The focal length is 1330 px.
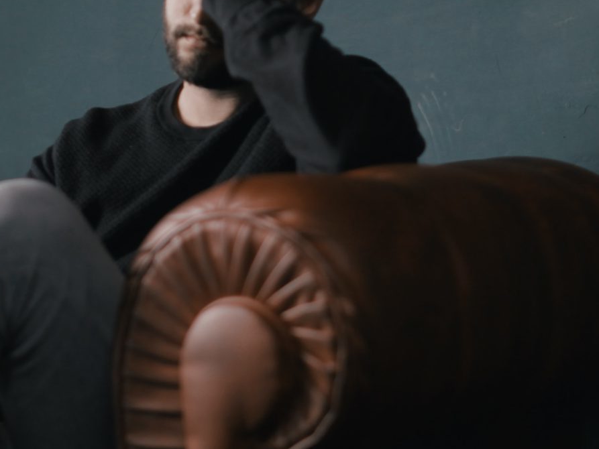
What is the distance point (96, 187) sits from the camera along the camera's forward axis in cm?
169

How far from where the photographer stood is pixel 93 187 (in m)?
1.69

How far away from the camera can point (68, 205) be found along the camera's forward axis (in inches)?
48.4

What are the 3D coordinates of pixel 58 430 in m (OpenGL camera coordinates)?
(-0.21, -0.18, -1.20)

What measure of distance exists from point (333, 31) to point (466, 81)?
228 mm

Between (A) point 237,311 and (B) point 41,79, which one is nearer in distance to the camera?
(A) point 237,311

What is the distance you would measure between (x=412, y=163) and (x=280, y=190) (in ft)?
1.04

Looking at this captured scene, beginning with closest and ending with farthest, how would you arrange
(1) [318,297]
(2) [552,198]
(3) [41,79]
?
(1) [318,297] < (2) [552,198] < (3) [41,79]

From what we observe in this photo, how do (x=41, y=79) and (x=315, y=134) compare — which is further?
(x=41, y=79)

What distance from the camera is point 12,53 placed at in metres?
2.21

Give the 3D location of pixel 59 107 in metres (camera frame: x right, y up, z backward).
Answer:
(-0.37, 0.18, -2.16)

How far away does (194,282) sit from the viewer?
105 cm

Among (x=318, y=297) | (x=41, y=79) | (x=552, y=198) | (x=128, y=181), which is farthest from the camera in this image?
(x=41, y=79)

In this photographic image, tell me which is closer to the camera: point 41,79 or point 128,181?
point 128,181

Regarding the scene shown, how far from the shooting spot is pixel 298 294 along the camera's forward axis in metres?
0.99

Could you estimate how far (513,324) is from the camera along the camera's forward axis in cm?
114

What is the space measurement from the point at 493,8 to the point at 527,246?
64 centimetres

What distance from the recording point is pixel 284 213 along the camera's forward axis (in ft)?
3.34

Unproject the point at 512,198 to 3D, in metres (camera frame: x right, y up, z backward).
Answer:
(0.20, 0.03, -1.25)

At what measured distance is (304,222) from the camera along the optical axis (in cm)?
101

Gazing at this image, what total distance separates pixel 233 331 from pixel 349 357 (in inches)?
3.6

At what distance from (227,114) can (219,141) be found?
64 mm

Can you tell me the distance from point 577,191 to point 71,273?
1.72 feet
